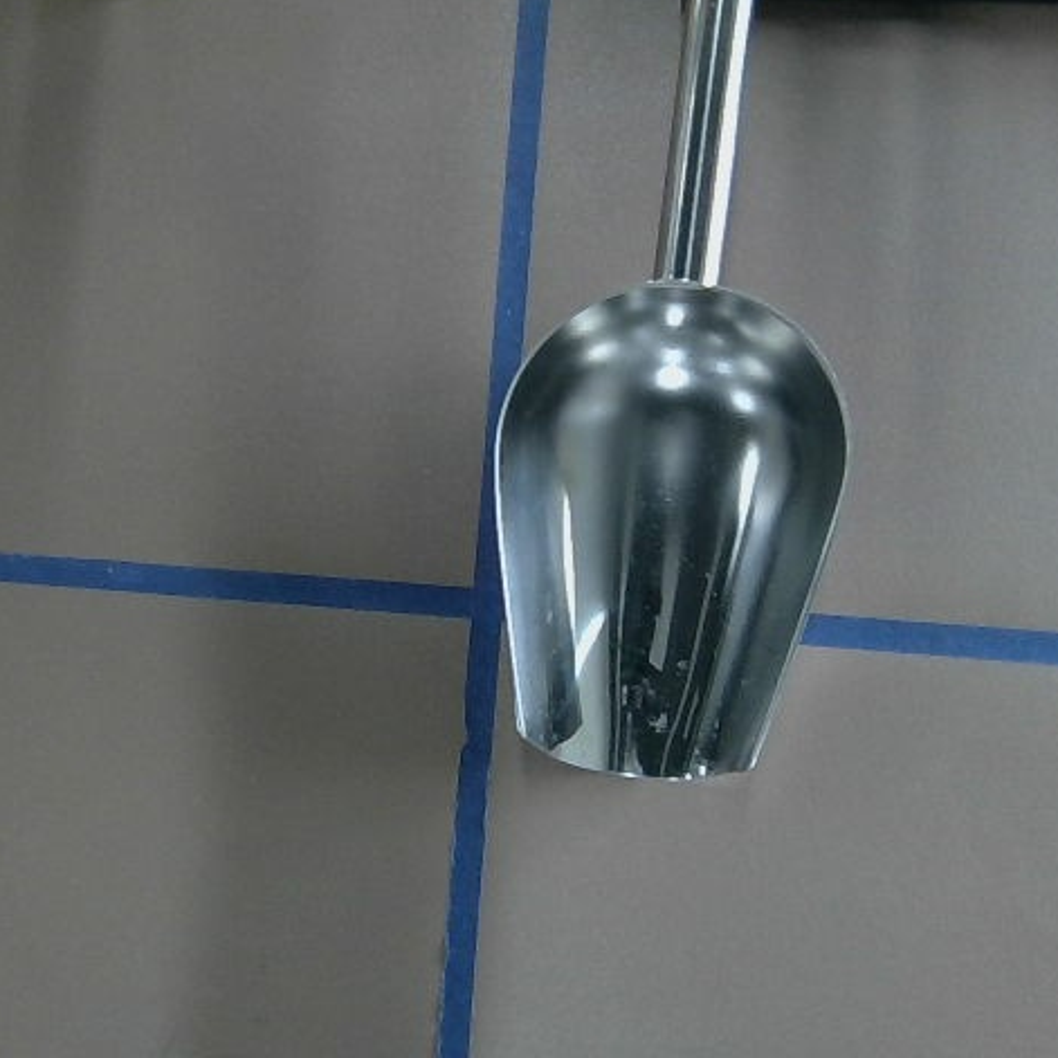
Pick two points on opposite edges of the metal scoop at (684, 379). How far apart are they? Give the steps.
Actual size ≈ 8.6 cm
Endpoints: (515, 379), (832, 379)
Size in pixels = 832 − 515 = 317 px
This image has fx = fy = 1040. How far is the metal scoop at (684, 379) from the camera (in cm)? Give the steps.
Distance from the camera = focal length × actual size / size in pixels = 1040 × 8.6 / 317 = 28.2 cm
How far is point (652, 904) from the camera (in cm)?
32.2
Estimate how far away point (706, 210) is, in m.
0.284
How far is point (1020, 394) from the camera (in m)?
0.320
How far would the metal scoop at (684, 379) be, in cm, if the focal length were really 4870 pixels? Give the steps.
Distance from the camera = focal length × actual size / size in pixels = 4870 × 8.6 / 317 = 132.1 cm
